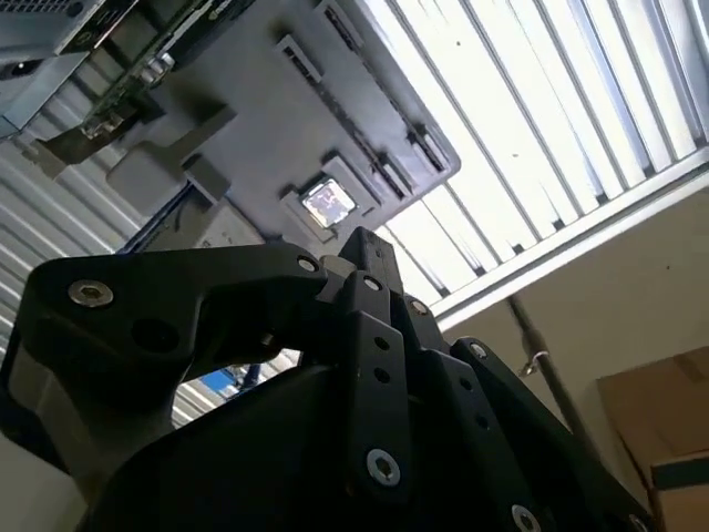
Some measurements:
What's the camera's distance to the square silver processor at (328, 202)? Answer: 35.4 cm
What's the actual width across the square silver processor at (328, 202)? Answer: 3.5 cm
